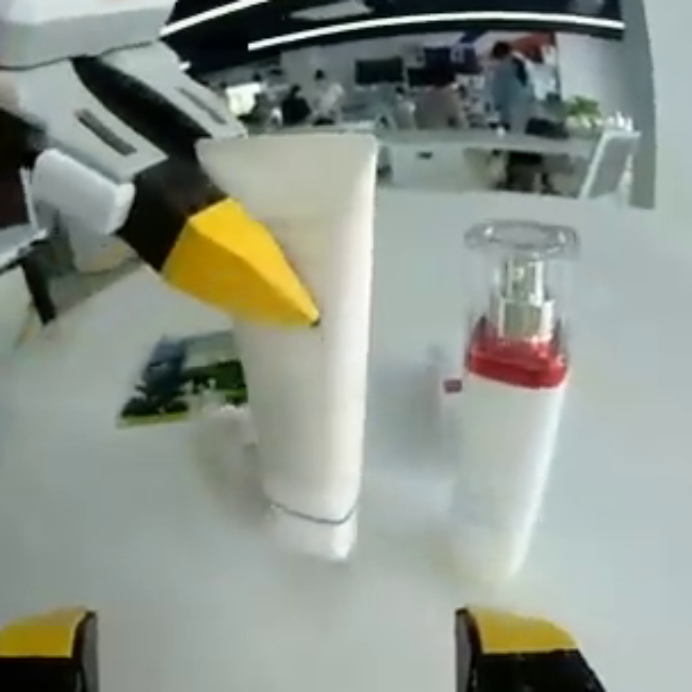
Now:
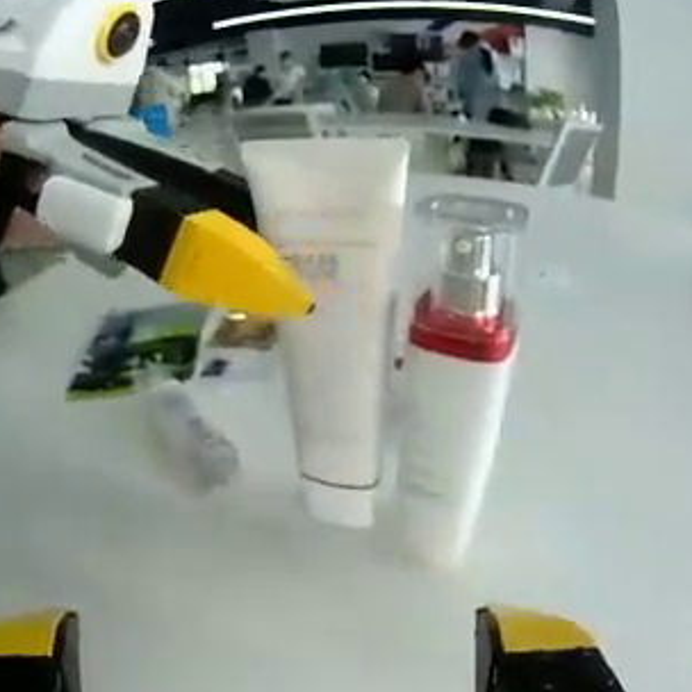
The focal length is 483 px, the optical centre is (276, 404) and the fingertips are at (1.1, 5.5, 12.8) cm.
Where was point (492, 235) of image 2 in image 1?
[545, 261]
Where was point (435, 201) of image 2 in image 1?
[489, 227]
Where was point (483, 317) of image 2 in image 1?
[538, 342]
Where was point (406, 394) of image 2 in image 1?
[461, 419]
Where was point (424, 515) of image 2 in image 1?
[479, 538]
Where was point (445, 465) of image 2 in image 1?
[501, 489]
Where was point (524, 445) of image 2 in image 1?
[577, 466]
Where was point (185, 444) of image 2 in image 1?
[240, 468]
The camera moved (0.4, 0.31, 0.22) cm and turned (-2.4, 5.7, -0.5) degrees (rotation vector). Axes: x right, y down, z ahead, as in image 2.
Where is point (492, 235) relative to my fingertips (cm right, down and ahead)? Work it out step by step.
In image 1: (545, 261)
Lens distortion: significant, but it mostly cancels in the depth
With the camera's turn undone = (545, 261) rotated by (2.4, -5.7, 0.5) degrees = (489, 248)
Shift in y = 248 − 235 = 13 px
Pixels from centre = 248 − 404 = -156 px
Depth = (focal length × move down − pixels from centre × move ahead) / shift = (483 × 0.31 − (-156) × 0.22) / 13 = (149.73 − (-34.32)) / 13 = 184.05 / 13 = 14.2 cm
Right of the camera ≈ 7.2 cm
Down from the camera ≈ -5.6 cm
From the fingertips = (right, down, depth) − fingertips = (7.2, -5.6, 14.2) − (1.1, 5.5, 12.8) = (6.1, -11.1, 1.4) cm
Would the fingertips close on that exact spot? no
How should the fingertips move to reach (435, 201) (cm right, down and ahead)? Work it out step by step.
In image 1: (489, 227)
Lens distortion: too large to triangulate
Depth ≈ 14.9 cm
Right of the camera ≈ 5.5 cm
Down from the camera ≈ -7.0 cm
From the fingertips = (right, down, depth) − fingertips = (5.5, -7.0, 14.9) − (1.1, 5.5, 12.8) = (4.4, -12.5, 2.1) cm
Would the fingertips close on that exact spot? no
